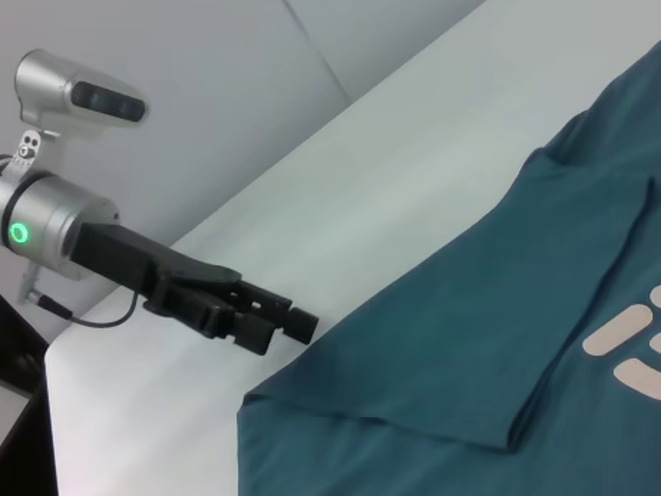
Give the depth of the point at [521, 15] relative to the camera. I need it in mm.
792 millimetres

Checking: how far is the point at [658, 197] from my camera right now? I need it in mm.
472 millimetres

the point at [397, 103] vs the point at [194, 470], which is further away
the point at [397, 103]

